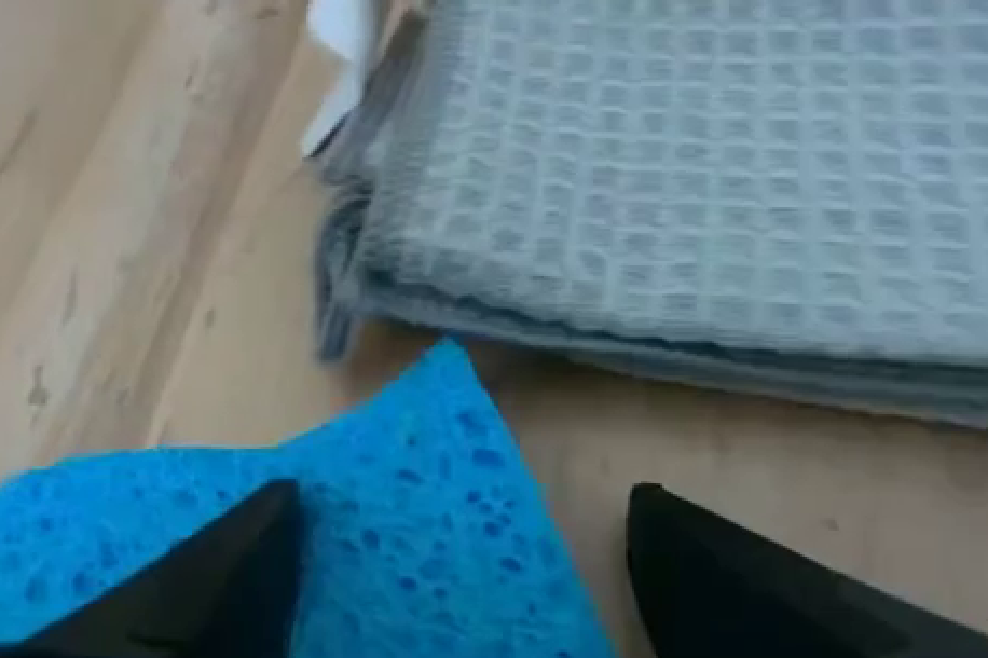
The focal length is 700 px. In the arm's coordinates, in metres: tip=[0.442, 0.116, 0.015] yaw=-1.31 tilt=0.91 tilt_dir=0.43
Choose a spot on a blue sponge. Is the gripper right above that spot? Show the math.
Blue sponge: at (313, 572)
Going straight down, the gripper lands at: (473, 513)
Gap right in the picture ~ -0.023 m
Gap up in the picture ~ -0.009 m
Picture right, in the arm's axes = (cos(yaw), sin(yaw)) = (cos(-1.31), sin(-1.31)) = (0.258, -0.966)
Picture up, in the arm's axes = (-sin(yaw), cos(yaw)) = (0.966, 0.258)
Move = gap right * picture right + gap up * picture up = -0.023 * (0.258, -0.966) + (-0.009) * (0.966, 0.258) = (-0.015, 0.020) m
Target = tip + move = (0.442, 0.116) + (-0.015, 0.020) = (0.427, 0.136) m
Length of the move = sqrt((-0.015)**2 + 0.020**2) = 0.025 m
Lined up (within 0.02 m)? 0.025 >= 0.02, so no
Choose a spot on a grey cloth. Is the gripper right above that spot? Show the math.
Grey cloth: at (745, 195)
Going straight down, the gripper lands at: (473, 513)
Gap right in the picture ~ 0.048 m
Gap up in the picture ~ 0.045 m
Picture right, in the arm's axes = (cos(yaw), sin(yaw)) = (cos(-1.31), sin(-1.31)) = (0.258, -0.966)
Picture up, in the arm's axes = (-sin(yaw), cos(yaw)) = (0.966, 0.258)
Move = gap right * picture right + gap up * picture up = 0.048 * (0.258, -0.966) + 0.045 * (0.966, 0.258) = (0.056, -0.035) m
Target = tip + move = (0.442, 0.116) + (0.056, -0.035) = (0.498, 0.081) m
Length of the move = sqrt(0.056**2 + (-0.035)**2) = 0.066 m
Lined up (within 0.02 m)? 0.066 >= 0.02, so no
